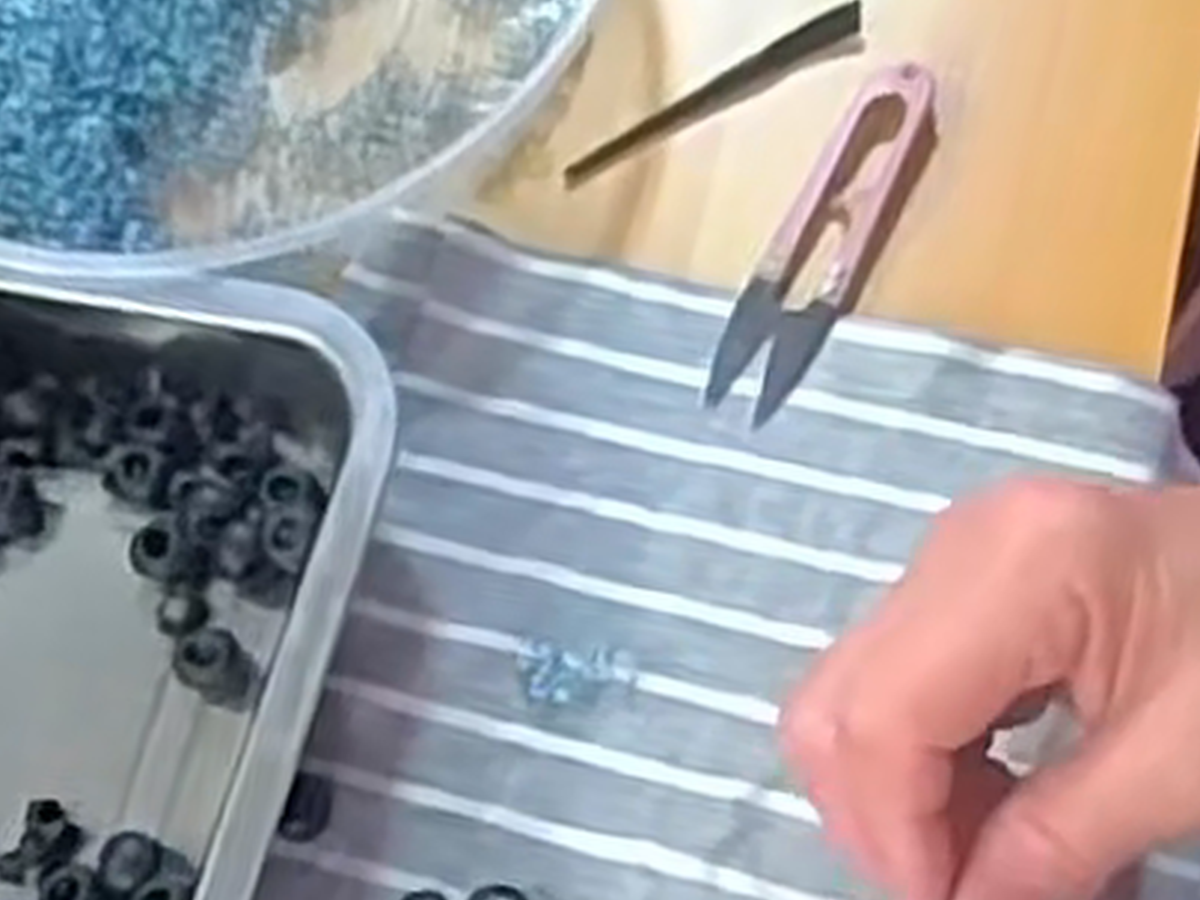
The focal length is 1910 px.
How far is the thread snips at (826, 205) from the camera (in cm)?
47.8
